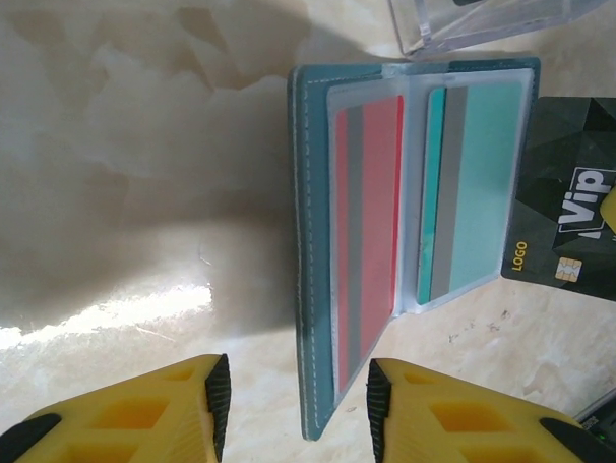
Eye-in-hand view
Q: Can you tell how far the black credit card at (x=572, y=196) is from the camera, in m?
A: 0.17 meters.
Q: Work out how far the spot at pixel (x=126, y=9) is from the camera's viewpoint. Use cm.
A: Close to 9 centimeters.
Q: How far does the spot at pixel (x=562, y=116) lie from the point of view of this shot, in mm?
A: Its depth is about 165 millimeters.
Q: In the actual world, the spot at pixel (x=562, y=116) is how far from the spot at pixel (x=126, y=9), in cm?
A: They're about 16 centimeters apart.
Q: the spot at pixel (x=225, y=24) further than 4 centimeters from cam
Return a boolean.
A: true
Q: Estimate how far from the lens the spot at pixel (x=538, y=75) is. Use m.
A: 0.17 meters, roughly.
